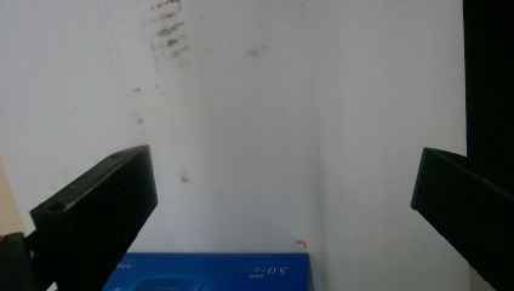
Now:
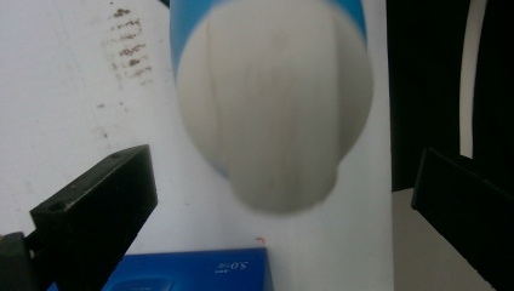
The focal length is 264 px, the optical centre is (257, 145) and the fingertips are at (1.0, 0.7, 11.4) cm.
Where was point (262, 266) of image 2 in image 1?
[305, 273]
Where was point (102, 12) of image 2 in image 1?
out of view
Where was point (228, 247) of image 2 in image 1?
[265, 251]
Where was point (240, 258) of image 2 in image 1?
[279, 263]
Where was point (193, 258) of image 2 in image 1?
[225, 260]
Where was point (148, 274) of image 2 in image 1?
[175, 274]
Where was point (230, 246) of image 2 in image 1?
[268, 249]
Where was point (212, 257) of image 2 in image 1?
[247, 260]
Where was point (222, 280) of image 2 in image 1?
[257, 285]
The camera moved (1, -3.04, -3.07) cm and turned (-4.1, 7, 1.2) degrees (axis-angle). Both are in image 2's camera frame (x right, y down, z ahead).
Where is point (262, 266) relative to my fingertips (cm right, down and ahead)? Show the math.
Same point in image 1: (305, 273)
Lens distortion: small
Without the rotation = (305, 273) rotated by (4.1, -7, -1.2) degrees = (274, 248)
Shift in y = 248 − 266 = -18 px
Pixels from centre = 248 − 145 = 103 px
Depth = (focal length × move down − pixels from centre × move ahead) ÷ shift = (264 × (-3.04) − 103 × (-3.07)) ÷ (-18) = (-802.56 − (-316.21)) ÷ (-18) = -486.35 ÷ (-18) = 27.0 cm
Right of the camera = (x − centre x) × depth ÷ focal length = (262 − 257) × 27.0 ÷ 264 = 0.5 cm
Down from the camera = (y − centre y) × depth ÷ focal length = (266 − 145) × 27.0 ÷ 264 = 12.4 cm
From the fingertips = (right, down, depth) − fingertips = (0.5, 12.4, 27.0) − (1.0, 0.7, 11.4) = (-0.5, 11.7, 15.6) cm
If I closed now, would that point be between the fingertips? no
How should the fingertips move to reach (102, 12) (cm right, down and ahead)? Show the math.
Same point in image 1: out of view, so can't triangulate
Depth by eye ≈ 25.0 cm
Right of the camera ≈ -14.8 cm
Down from the camera ≈ -12.8 cm
From the fingertips = (right, down, depth) − fingertips = (-14.8, -12.8, 25.0) − (1.0, 0.7, 11.4) = (-15.8, -13.5, 13.6) cm
If I closed now, would that point be between the fingertips? no
